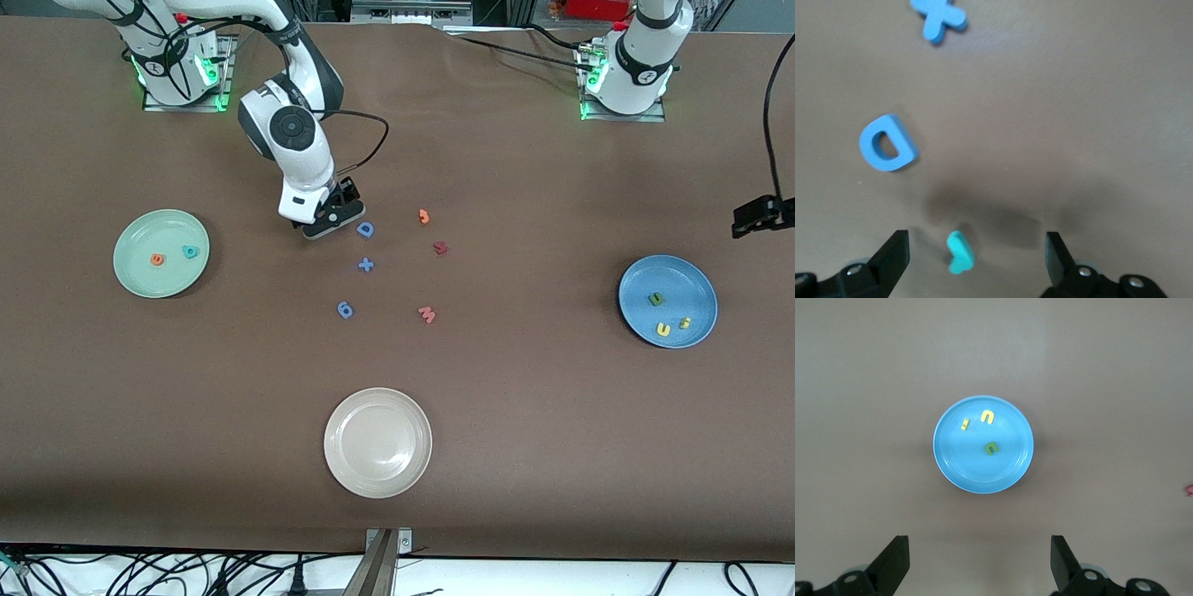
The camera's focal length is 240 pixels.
Q1. Is the blue plate seen at (1009,469) within a radius of 70 centimetres around the gripper fingertips?
A1. Yep

